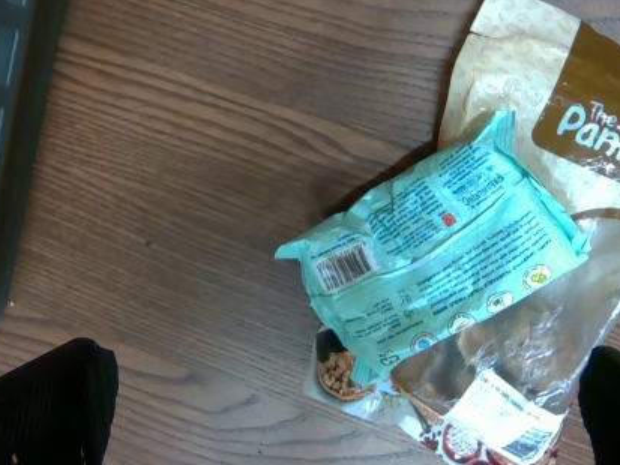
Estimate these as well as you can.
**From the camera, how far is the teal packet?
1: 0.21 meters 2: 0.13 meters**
1: 0.21 meters

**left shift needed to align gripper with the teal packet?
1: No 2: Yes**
1: No

